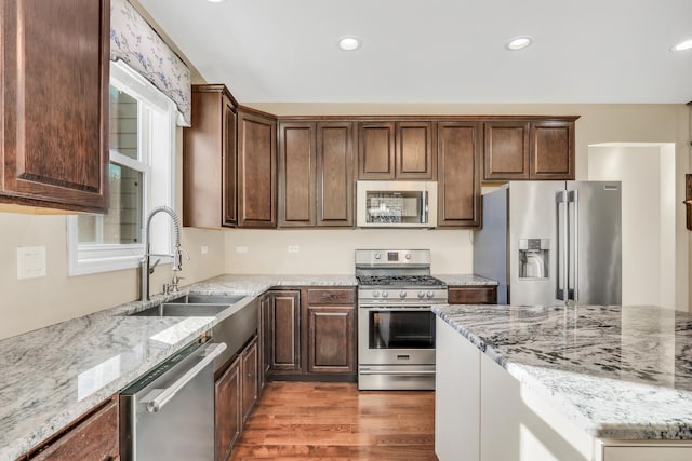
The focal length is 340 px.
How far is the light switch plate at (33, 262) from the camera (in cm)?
134.6
